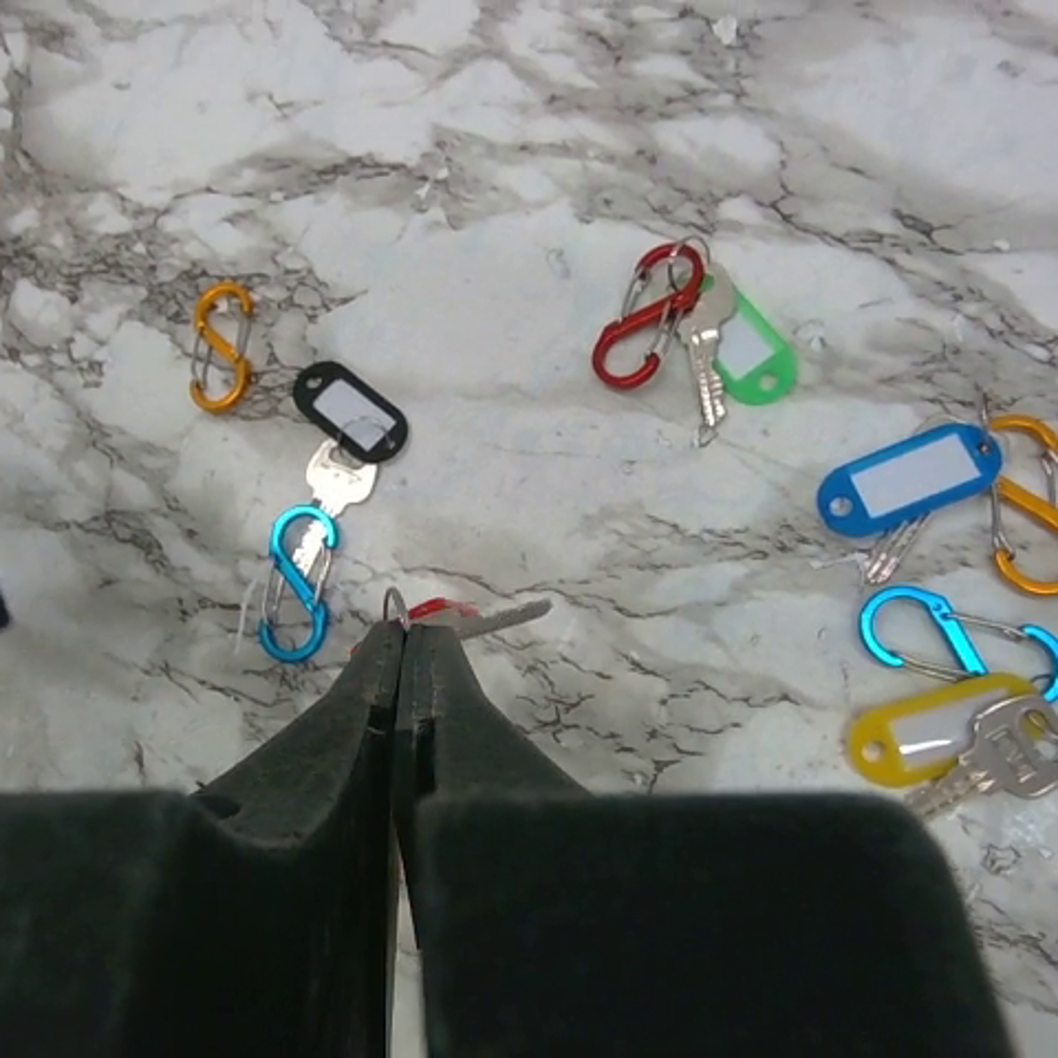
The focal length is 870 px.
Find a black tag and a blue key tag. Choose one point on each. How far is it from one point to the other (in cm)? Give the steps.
Black tag: pixel (336, 397), depth ≈ 30.0 cm
Blue key tag: pixel (946, 463), depth ≈ 23.8 cm
Difference in the image plane ≈ 17.9 cm
Depth difference = 30.0 − 23.8 = 6.2 cm
Distance = √(difference in the image plane² + depth difference²) = √(17.9² + 6.2²) = 18.9 cm
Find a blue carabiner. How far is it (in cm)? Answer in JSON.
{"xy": [305, 594], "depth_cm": 28.1}
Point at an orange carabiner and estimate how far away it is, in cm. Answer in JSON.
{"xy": [1054, 516], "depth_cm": 22.9}
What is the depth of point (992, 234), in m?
0.26
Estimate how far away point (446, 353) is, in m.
0.30
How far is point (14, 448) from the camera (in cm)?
33.6
